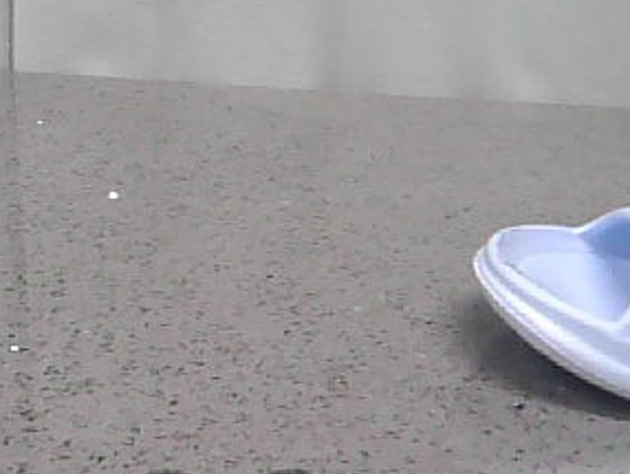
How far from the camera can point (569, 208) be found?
0.481 metres

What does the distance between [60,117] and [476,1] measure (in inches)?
9.63

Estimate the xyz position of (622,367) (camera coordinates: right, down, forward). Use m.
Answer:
(0.086, 0.036, 0.313)

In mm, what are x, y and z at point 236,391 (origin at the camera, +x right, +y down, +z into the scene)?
(-23, 45, 315)

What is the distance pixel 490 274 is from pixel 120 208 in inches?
6.69

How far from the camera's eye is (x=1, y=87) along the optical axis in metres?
0.588

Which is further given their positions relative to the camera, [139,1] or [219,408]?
[139,1]

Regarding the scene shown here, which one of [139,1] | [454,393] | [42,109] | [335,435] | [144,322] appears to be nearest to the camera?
[335,435]

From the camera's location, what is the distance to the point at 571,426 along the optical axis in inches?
12.38

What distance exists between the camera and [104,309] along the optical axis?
355 millimetres

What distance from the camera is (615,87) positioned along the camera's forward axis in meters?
0.641

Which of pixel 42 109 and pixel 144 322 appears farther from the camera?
pixel 42 109

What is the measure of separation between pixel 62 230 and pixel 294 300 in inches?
4.03

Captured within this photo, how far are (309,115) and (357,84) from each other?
6.8 cm

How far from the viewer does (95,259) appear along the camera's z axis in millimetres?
391

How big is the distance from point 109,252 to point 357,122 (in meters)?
0.215

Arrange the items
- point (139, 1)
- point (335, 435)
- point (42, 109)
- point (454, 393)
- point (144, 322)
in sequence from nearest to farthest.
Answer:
1. point (335, 435)
2. point (454, 393)
3. point (144, 322)
4. point (42, 109)
5. point (139, 1)

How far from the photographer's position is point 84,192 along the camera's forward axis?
1.486ft

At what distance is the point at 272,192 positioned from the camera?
47.1cm

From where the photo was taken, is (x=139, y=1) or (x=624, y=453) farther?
(x=139, y=1)

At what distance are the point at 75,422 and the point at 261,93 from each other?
0.349m

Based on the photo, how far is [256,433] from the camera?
0.295 meters

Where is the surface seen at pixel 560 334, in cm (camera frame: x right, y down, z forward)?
(6.9, 2.8, 31.5)
